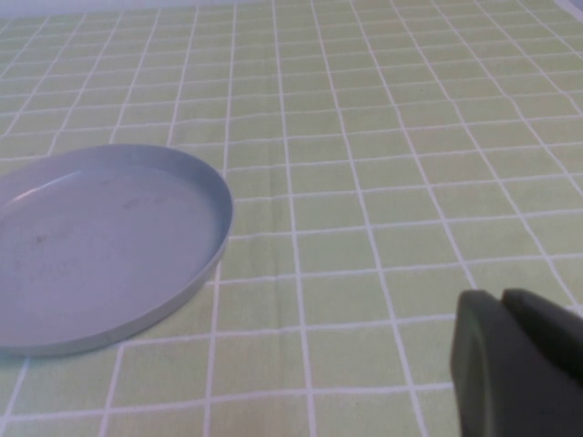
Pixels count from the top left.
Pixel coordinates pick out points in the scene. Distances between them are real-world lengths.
<question>Distance from point 424,214 to point 495,212? No need to be exact. Write numbers in words.</question>
<answer>Five centimetres</answer>
<question>Find the real distance, not the image one, between point 35,40 and point 91,171. No need to be exact. Write numbers in words.</question>
<answer>Thirty-five centimetres</answer>
<question>Depth comparison between point 91,171 and point 429,367: which is farther?</question>
<answer>Point 91,171</answer>
<question>Okay, point 264,43 versus point 495,212: which one's closer to the camera?</question>
<answer>Point 495,212</answer>
<question>What depth does the camera see point 82,422 at? No need to be exact. Write numbers in words.</question>
<answer>Twenty-six centimetres</answer>
<question>So how far is point 264,43 from point 82,422? No need to be exact. Write numbers in words.</question>
<answer>Forty-six centimetres</answer>
<question>closest to cam between point 35,40 and point 424,214?</question>
<answer>Point 424,214</answer>
